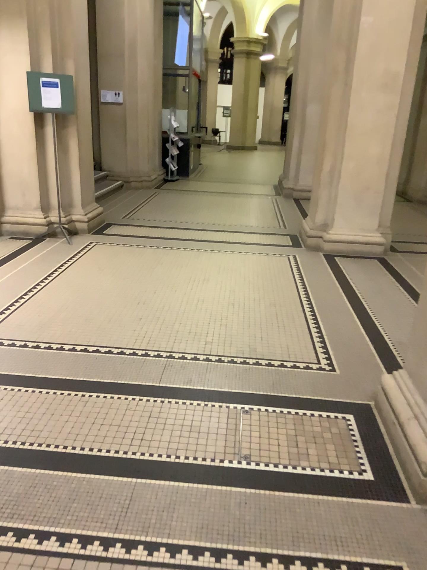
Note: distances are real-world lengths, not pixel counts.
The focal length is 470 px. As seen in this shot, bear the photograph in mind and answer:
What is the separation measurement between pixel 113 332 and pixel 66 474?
4.59 ft

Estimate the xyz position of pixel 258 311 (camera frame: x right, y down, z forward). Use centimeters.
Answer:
(36, 26, 375)

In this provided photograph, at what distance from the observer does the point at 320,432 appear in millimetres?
2352

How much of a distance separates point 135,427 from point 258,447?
0.60 meters

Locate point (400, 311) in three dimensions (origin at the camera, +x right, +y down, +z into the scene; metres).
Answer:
(1.55, 0.27, 3.90)

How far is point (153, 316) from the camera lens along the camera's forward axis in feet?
11.8

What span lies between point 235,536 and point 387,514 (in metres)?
0.61

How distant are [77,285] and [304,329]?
78.1 inches

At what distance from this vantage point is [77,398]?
8.29ft

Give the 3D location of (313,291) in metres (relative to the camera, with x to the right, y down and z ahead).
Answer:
(0.90, 0.12, 4.21)

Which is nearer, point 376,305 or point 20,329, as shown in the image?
point 20,329

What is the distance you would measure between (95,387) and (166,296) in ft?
4.73

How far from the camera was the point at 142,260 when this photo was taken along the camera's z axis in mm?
4832

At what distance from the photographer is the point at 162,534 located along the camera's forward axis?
1.77m

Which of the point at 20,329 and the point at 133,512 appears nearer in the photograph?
the point at 133,512

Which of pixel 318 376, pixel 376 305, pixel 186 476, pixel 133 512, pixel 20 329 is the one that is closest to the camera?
pixel 133 512

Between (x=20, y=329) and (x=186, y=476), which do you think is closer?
(x=186, y=476)

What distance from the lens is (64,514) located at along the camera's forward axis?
1781 millimetres

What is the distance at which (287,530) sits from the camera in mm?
1813

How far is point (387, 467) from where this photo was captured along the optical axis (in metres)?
2.12

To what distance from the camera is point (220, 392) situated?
267 cm

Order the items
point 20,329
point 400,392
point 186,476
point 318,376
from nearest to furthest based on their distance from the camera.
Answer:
point 186,476 → point 400,392 → point 318,376 → point 20,329

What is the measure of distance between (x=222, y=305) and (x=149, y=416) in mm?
1567
